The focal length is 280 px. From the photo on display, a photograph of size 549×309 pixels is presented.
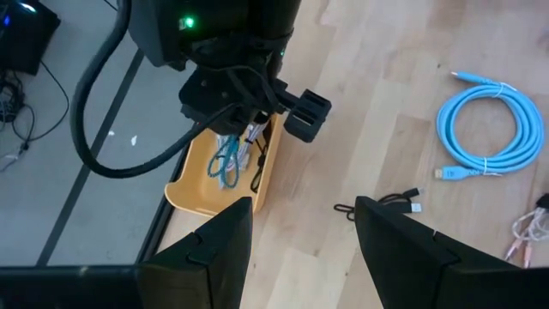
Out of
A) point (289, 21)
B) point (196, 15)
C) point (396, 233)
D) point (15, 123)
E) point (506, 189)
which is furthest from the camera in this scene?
point (15, 123)

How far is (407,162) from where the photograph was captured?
0.411 m

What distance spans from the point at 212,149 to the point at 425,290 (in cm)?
43.9

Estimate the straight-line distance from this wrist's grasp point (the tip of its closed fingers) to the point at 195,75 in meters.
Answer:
0.165

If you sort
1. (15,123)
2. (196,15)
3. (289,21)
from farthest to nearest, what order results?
1. (15,123)
2. (289,21)
3. (196,15)

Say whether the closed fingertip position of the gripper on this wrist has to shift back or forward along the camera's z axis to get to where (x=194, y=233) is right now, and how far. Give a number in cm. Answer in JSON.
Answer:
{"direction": "back", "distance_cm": 3.5}

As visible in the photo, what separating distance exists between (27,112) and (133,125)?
85.5cm

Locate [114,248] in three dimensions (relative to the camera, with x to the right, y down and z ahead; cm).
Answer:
(-83.3, 46.7, 141.2)

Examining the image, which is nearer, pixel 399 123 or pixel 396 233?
pixel 396 233

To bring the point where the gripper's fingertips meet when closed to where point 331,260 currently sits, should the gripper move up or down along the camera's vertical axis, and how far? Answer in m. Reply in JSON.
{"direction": "down", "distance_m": 0.131}

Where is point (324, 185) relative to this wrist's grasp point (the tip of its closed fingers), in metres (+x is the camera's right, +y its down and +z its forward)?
(0.064, 0.025, 0.322)

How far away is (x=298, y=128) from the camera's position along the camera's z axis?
0.261m

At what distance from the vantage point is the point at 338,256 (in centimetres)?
40.4

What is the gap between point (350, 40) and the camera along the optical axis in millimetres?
477

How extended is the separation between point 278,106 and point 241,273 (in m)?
0.208

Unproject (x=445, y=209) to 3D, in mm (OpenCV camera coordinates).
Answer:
(237, 72, 386)

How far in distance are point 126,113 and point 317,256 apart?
5.125 feet

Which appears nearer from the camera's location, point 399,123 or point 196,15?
point 196,15

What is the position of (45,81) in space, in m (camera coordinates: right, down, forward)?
(-1.530, -0.505, 1.818)

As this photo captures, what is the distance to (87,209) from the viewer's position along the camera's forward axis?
4.943ft

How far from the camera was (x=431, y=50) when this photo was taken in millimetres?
442

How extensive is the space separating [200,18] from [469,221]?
0.412 meters

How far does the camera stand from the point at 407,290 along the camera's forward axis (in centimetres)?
7.1

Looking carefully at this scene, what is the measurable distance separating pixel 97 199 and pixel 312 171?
1503 mm

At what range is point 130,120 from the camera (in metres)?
1.580

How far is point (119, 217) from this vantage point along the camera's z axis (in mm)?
1446
